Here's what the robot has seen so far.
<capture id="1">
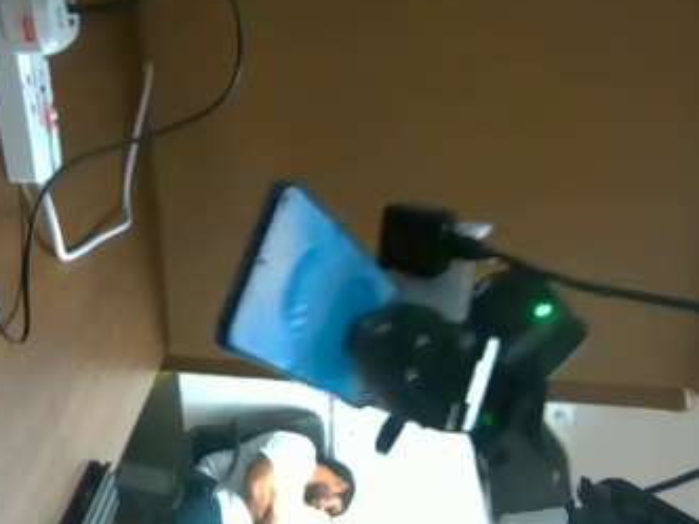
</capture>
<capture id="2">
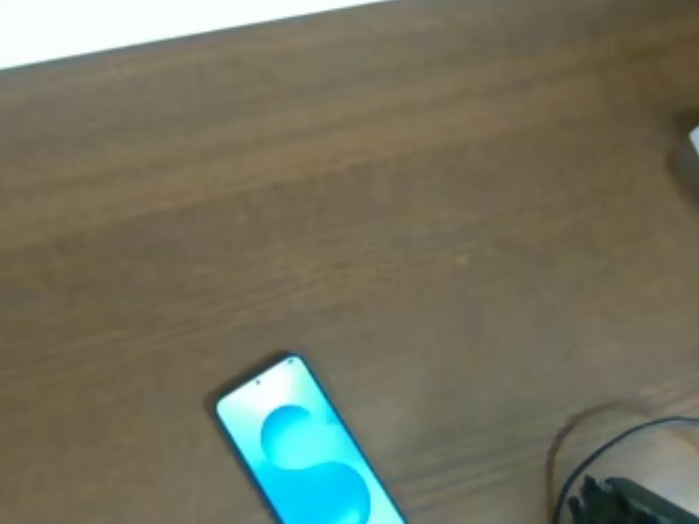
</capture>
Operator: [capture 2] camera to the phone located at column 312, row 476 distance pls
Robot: 0.478 m
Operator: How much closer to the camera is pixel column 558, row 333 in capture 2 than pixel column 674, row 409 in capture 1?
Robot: 0.469 m
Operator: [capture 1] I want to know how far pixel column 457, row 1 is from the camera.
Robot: 0.835 m
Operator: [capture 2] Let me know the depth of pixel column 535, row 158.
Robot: 0.620 m
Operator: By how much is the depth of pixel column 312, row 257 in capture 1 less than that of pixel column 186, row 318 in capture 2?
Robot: 0.188 m
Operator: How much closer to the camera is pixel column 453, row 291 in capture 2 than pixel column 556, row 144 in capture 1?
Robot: 0.336 m
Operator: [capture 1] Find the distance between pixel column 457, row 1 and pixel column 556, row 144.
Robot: 0.218 m
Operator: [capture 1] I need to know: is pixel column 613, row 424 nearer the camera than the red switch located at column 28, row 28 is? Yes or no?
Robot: no
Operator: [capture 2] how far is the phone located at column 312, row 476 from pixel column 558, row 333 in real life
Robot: 0.234 m
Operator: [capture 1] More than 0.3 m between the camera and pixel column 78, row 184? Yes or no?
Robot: yes
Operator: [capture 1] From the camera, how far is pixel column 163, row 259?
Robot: 0.981 m
